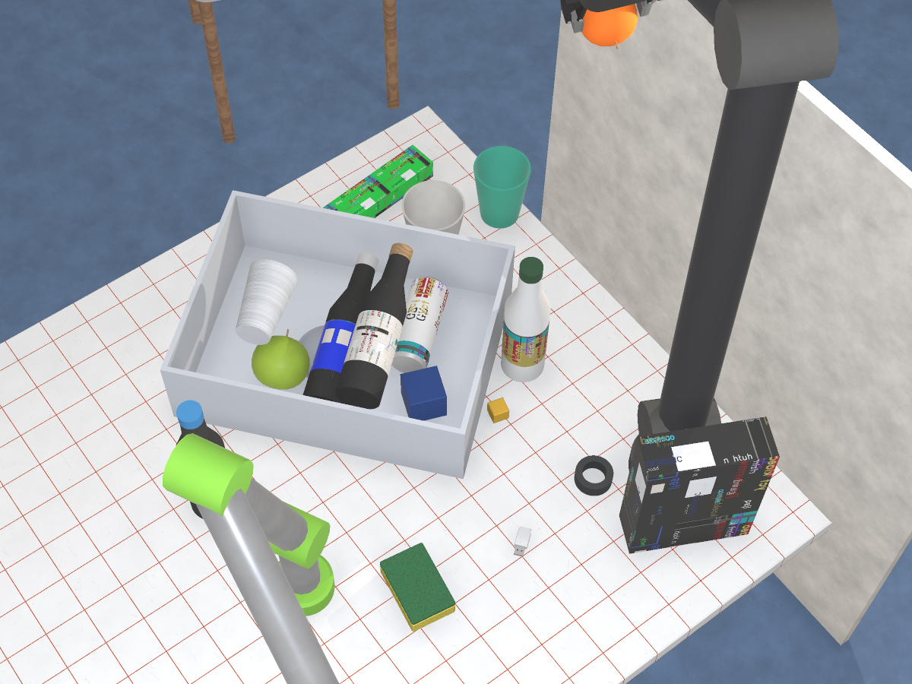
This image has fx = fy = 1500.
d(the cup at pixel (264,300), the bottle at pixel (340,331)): 0.11 meters
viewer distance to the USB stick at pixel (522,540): 1.91 meters
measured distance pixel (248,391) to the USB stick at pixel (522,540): 0.40 meters
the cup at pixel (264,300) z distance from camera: 1.95 meters
